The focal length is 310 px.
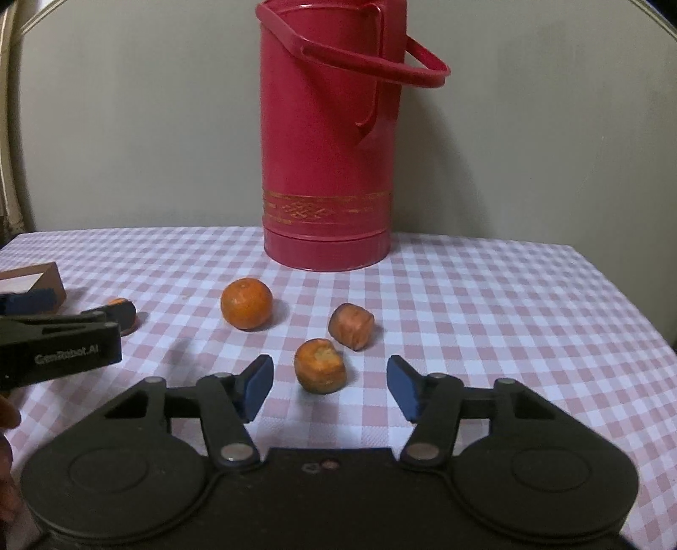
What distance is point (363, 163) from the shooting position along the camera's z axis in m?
0.284

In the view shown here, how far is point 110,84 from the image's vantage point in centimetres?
36.8

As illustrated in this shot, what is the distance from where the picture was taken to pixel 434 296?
0.292 m

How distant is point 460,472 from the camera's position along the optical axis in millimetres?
48

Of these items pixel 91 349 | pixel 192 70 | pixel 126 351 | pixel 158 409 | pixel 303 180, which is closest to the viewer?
pixel 158 409

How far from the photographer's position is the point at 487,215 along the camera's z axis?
431mm

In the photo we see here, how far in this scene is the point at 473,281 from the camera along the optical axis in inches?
12.42

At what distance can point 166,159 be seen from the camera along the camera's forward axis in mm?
438

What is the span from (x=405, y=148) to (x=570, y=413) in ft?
1.225

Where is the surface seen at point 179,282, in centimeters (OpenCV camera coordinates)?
(-15.9, -0.4, 30.7)

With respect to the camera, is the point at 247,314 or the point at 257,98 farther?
the point at 257,98

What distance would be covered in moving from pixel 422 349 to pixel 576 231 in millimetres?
430

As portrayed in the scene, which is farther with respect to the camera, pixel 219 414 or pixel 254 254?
pixel 254 254

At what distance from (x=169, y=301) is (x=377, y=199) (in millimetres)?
233

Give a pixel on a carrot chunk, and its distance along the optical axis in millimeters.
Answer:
(320, 371), 184 millimeters

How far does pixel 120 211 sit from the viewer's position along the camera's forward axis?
0.492 meters

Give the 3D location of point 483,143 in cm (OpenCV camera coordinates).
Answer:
(22.0, -20.4, 37.9)

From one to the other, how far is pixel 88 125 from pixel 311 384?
0.618 m
